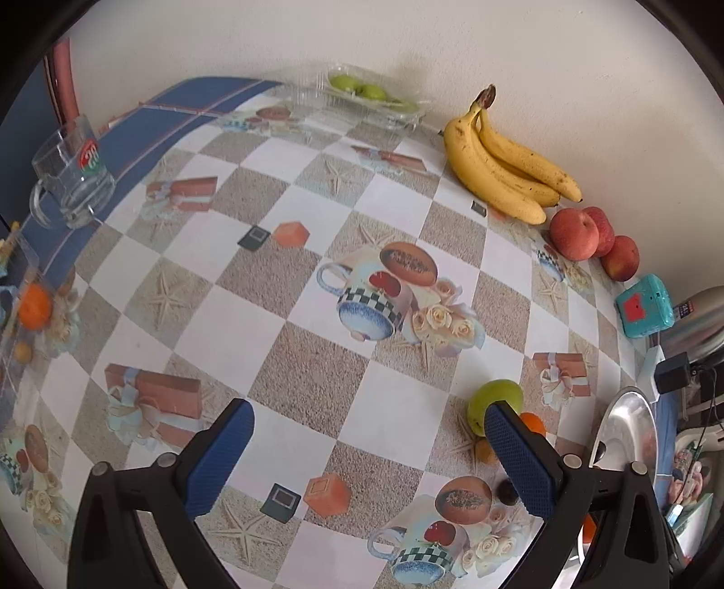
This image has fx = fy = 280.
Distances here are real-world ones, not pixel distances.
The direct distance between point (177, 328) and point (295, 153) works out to 21.5 cm.
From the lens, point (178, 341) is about 16.9 cm away.
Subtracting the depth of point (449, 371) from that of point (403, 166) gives 8.2 cm.
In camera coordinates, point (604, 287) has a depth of 31.2 cm.
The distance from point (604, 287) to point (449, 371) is 33.3 cm.
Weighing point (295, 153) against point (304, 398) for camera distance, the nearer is point (304, 398).
